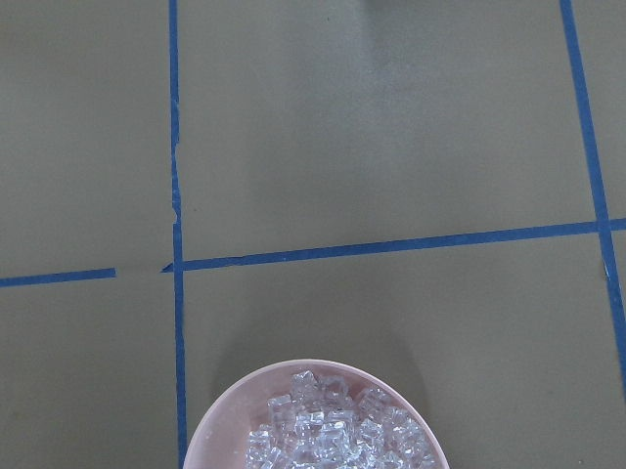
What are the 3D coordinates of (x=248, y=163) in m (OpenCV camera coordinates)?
(-0.068, -0.072, 0.471)

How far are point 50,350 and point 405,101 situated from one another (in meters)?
0.46

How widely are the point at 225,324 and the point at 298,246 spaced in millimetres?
108

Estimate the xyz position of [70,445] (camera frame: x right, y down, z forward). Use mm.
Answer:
(-253, 221, 469)

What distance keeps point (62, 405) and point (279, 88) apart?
15.97 inches

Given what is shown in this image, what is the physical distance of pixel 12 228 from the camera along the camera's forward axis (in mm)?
516

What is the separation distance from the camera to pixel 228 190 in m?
0.47

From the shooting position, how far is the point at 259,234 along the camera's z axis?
0.46 meters

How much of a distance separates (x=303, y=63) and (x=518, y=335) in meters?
0.34

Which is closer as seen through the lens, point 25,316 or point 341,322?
point 341,322

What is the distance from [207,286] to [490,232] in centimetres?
28.1

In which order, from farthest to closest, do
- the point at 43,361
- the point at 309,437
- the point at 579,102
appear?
the point at 43,361 → the point at 579,102 → the point at 309,437

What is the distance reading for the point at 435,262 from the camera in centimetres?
42.4

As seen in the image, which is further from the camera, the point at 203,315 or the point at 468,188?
the point at 203,315

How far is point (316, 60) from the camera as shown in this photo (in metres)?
0.47

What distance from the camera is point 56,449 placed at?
1.546 ft

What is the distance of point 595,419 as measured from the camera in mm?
383

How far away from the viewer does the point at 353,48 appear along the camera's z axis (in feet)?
1.53

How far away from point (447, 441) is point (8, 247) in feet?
1.67

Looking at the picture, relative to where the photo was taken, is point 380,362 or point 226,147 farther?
point 226,147

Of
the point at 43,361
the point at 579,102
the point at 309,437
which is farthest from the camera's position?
the point at 43,361

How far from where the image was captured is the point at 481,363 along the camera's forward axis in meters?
0.41

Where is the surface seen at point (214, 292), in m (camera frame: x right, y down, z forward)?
(-0.101, 0.061, 0.461)
